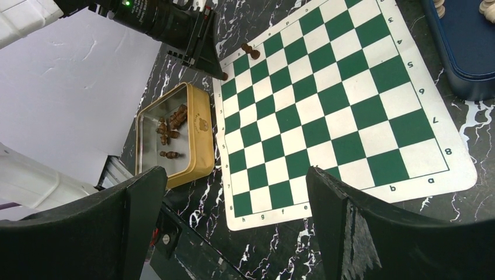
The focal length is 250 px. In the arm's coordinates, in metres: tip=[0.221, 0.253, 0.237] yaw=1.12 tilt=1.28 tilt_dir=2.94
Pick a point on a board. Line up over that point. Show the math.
Board: at (330, 105)
Going straight down, the gripper lands at: (353, 199)
Error right in the image ≈ -0.013 m
Error up in the image ≈ 0.129 m
Image right, in the arm's axes = (cos(yaw), sin(yaw)) = (cos(1.12), sin(1.12)) = (0.436, 0.900)
Image up, in the arm's axes = (-sin(yaw), cos(yaw)) = (-0.900, 0.436)
Move = error right × image right + error up × image up = -0.013 × (0.436, 0.900) + 0.129 × (-0.900, 0.436) = (-0.122, 0.045) m
Target = tip + move = (0.221, 0.253) + (-0.122, 0.045) = (0.099, 0.298) m
Distance to move = √((-0.122)² + 0.045²) = 0.130 m
Lined up before the move (within 0.02 m)? 0.130 ≥ 0.02, so no
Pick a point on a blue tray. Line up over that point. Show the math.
Blue tray: at (463, 31)
Going straight down, the gripper lands at: (353, 199)
Error right in the image ≈ 0.143 m
Error up in the image ≈ 0.170 m
Image right, in the arm's axes = (cos(yaw), sin(yaw)) = (cos(1.12), sin(1.12)) = (0.436, 0.900)
Image up, in the arm's axes = (-sin(yaw), cos(yaw)) = (-0.900, 0.436)
Move = error right × image right + error up × image up = 0.143 × (0.436, 0.900) + 0.170 × (-0.900, 0.436) = (-0.091, 0.203) m
Target = tip + move = (0.221, 0.253) + (-0.091, 0.203) = (0.130, 0.456) m
Distance to move = √((-0.091)² + 0.203²) = 0.222 m
Lined up before the move (within 0.02 m)? 0.222 ≥ 0.02, so no
